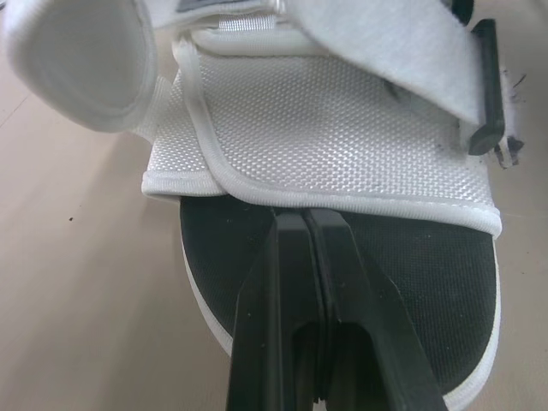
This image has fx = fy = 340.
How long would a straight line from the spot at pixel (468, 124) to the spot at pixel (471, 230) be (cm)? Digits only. 3.1
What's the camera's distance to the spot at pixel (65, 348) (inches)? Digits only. 4.6
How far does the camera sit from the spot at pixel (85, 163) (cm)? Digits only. 16.6
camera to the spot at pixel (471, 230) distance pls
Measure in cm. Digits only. 9.3
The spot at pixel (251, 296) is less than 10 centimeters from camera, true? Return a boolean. true
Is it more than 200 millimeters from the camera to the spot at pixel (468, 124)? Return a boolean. false
